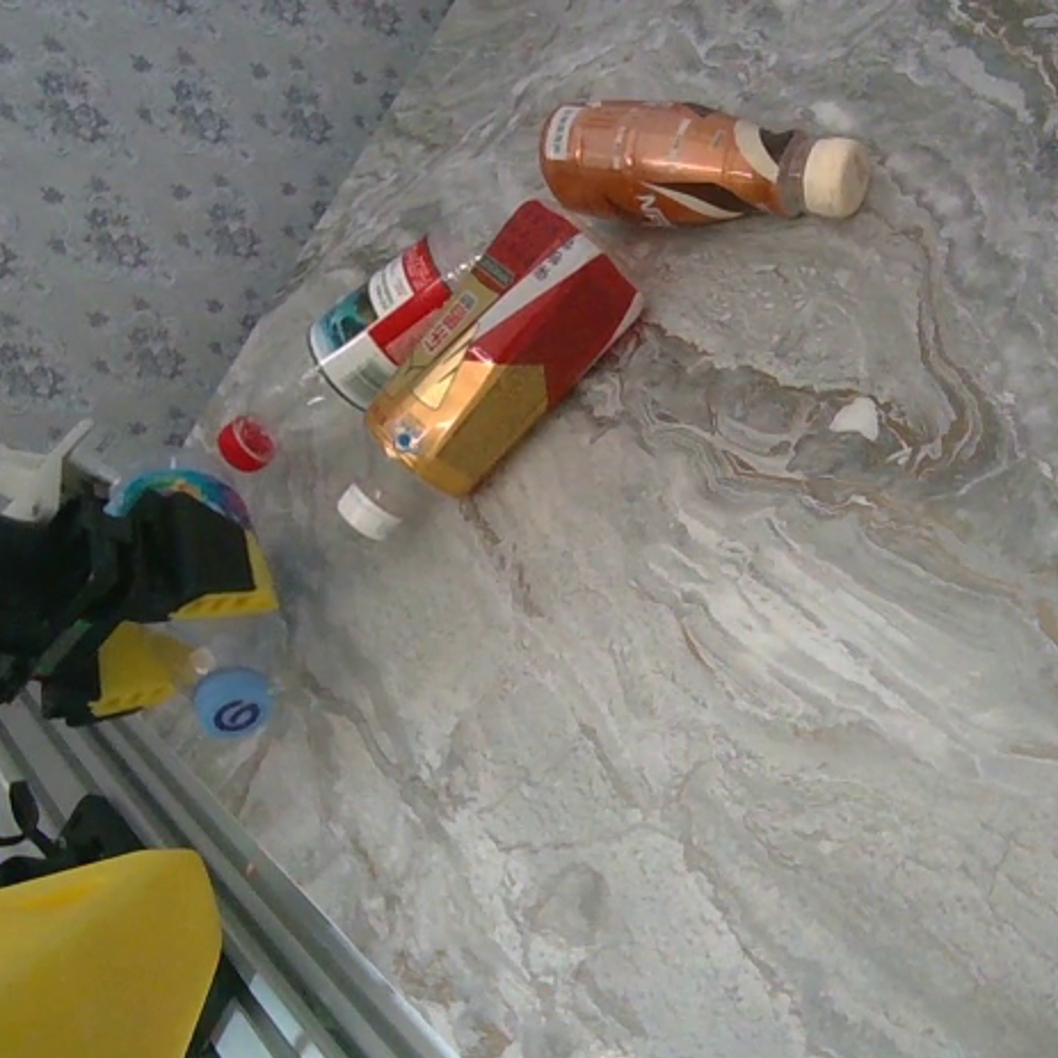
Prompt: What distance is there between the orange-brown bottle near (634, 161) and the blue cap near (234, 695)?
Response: It's about 336 mm.

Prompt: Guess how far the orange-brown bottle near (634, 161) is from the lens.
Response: Maybe 421 mm.

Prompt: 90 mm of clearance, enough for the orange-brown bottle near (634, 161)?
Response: Yes

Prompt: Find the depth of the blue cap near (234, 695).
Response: Approximately 463 mm.

